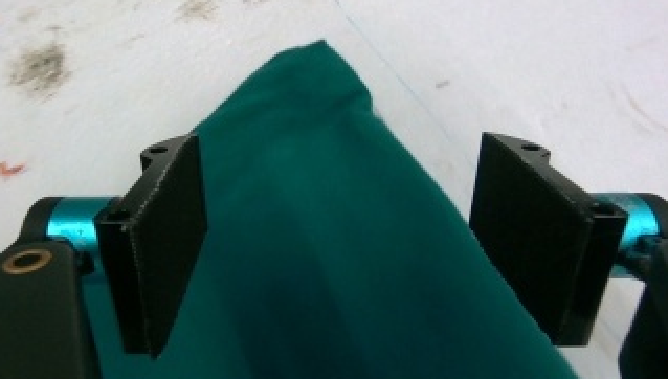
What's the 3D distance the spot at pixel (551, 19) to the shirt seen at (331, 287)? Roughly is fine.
14 cm.
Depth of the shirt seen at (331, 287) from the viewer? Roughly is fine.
14 cm.
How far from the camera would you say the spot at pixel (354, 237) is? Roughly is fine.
14 cm.
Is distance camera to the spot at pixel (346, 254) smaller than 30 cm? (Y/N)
Y.
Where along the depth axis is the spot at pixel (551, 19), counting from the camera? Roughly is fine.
19 cm.
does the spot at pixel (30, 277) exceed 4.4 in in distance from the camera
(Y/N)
N.
